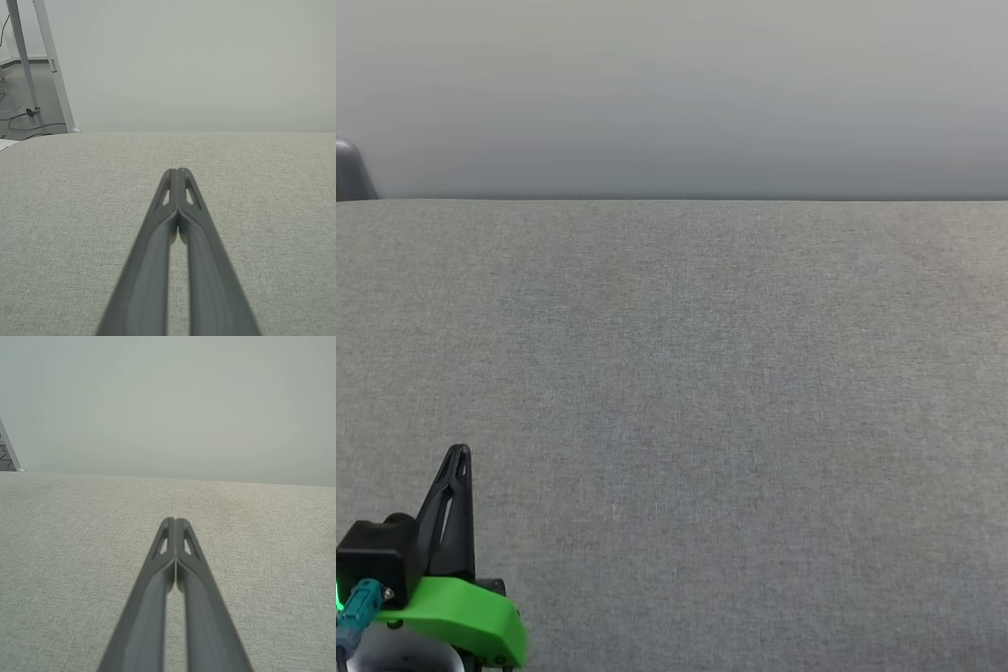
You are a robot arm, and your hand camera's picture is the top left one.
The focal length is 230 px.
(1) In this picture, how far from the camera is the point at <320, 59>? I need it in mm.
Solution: 566 mm
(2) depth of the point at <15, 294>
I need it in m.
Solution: 0.206 m
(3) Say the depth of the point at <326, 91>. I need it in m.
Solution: 0.612 m
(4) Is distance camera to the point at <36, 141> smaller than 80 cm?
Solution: yes
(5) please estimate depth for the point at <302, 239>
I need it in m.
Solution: 0.242 m
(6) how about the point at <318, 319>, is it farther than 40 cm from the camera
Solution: no
